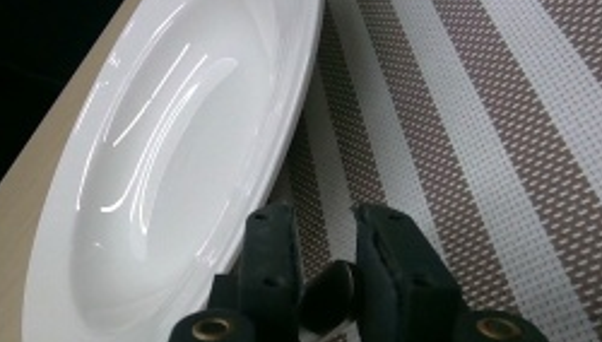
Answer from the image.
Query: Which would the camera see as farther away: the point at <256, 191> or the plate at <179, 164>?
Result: The plate at <179, 164> is the more distant one.
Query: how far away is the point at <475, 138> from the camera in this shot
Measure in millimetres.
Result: It's about 132 mm away.
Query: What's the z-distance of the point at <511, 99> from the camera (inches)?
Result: Roughly 5.1 in from the viewpoint.
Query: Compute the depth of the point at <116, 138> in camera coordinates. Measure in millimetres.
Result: Its depth is about 279 mm.
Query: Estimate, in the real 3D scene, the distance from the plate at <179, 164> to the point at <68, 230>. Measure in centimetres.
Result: I'd say 6.8 cm.
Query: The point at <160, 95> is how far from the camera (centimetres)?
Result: I'd say 27.6 cm.
